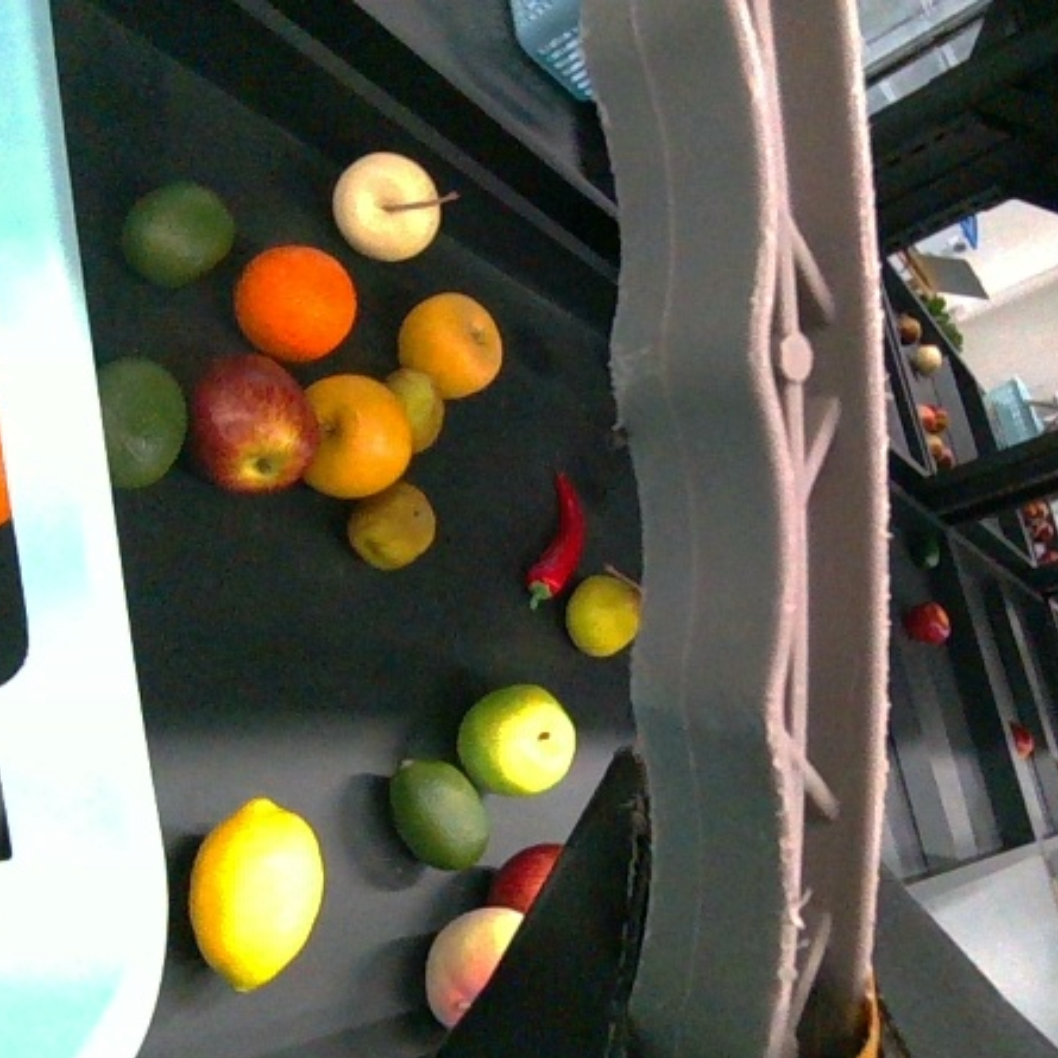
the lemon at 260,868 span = 92mm
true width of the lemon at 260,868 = 64mm
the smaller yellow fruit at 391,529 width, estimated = 60mm
